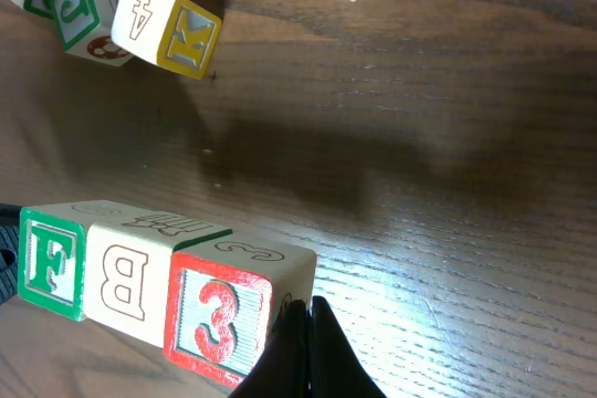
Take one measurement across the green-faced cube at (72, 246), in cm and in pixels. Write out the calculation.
Real size ~ 3.7 cm
Edge pixels: (46, 308), (91, 201)
Size in the image = sqrt((91 - 46)**2 + (308 - 201)**2) = 116 px
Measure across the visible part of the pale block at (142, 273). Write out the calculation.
Real size ~ 3.7 cm
Edge pixels: (119, 329), (167, 214)
Size in the image = sqrt((167 - 119)**2 + (329 - 214)**2) = 125 px
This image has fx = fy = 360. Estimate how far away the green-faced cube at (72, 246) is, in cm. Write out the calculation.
Depth = focal length * real size / size in the image = 360 * 3.7 / 116 = 11.5 cm
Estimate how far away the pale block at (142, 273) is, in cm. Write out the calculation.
Depth = focal length * real size / size in the image = 360 * 3.7 / 125 = 10.7 cm
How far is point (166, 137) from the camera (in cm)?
18.8
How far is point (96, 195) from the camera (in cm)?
21.5
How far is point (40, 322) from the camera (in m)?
0.253
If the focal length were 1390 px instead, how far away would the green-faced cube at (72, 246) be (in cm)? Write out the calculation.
Depth = focal length * real size / size in the image = 1390 * 3.7 / 116 = 44.3 cm
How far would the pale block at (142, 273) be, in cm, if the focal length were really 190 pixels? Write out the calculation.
Depth = focal length * real size / size in the image = 190 * 3.7 / 125 = 5.6 cm
